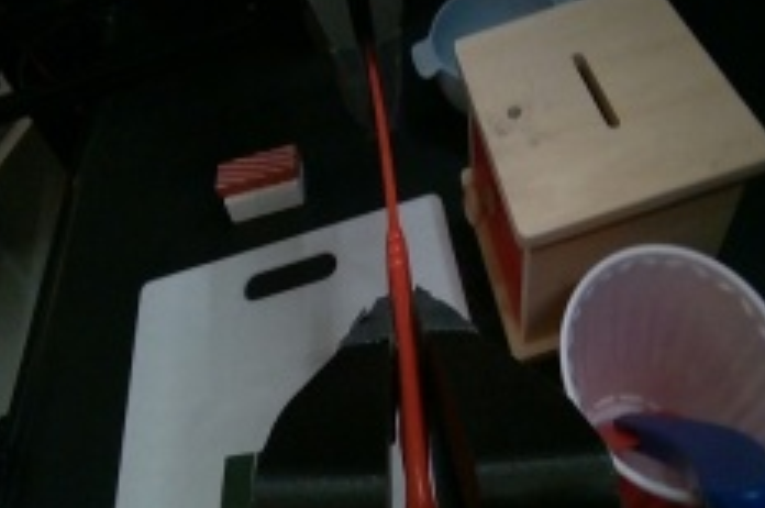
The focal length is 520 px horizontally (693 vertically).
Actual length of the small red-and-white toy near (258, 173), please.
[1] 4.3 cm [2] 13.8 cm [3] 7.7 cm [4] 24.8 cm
3
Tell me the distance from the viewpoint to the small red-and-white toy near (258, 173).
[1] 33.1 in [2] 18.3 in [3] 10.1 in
2
